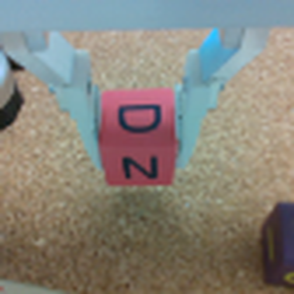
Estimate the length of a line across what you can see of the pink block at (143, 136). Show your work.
Physical size ~ 3.3 cm
Edge pixels: (99, 136), (173, 136)
Size in the image = 173 - 99 = 74 px
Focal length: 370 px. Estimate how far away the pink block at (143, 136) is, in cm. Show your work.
Distance from the camera = focal length * physical size / size in the image = 370 * 3.3 / 74 = 16.5 cm
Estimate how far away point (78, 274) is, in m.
0.207
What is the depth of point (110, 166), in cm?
18.5
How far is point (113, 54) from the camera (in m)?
0.317
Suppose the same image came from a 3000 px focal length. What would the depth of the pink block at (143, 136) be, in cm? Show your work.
Distance from the camera = focal length * physical size / size in the image = 3000 * 3.3 / 74 = 133.8 cm
